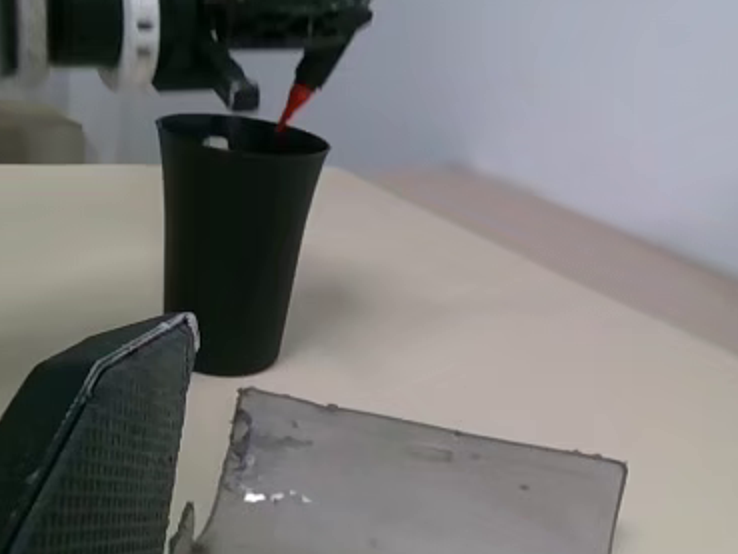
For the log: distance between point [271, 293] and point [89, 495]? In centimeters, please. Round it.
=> 32
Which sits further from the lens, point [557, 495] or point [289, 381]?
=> point [289, 381]
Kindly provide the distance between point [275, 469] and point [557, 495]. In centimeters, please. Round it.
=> 11
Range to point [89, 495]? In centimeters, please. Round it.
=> 7
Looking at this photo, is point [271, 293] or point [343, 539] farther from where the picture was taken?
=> point [271, 293]
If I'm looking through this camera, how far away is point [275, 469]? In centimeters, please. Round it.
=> 30
